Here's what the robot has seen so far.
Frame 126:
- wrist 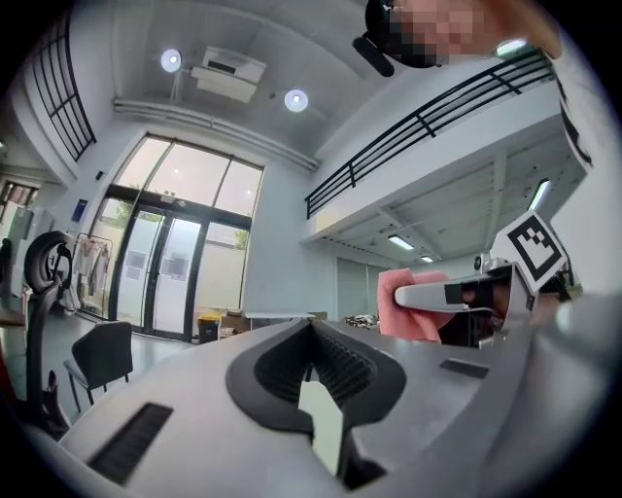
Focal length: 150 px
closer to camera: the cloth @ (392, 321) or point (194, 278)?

the cloth @ (392, 321)

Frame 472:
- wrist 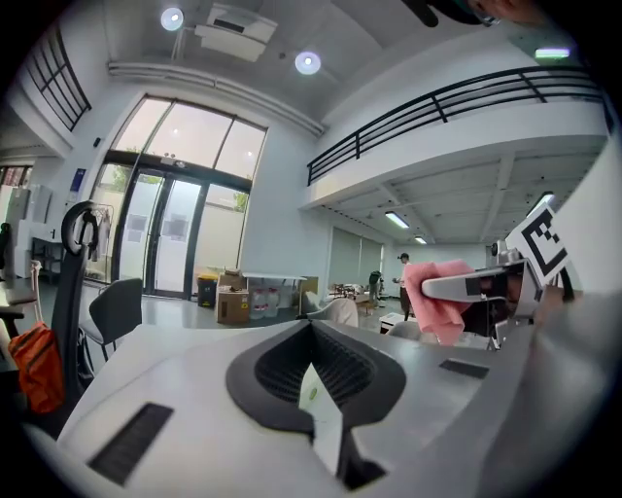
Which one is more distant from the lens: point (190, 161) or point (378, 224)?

point (378, 224)

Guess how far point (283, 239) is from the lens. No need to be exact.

around 11 feet

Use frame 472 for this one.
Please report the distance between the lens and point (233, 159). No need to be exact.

around 9 feet

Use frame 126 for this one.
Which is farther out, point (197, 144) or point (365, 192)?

point (197, 144)

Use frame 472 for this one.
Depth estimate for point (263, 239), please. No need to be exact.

around 10 feet

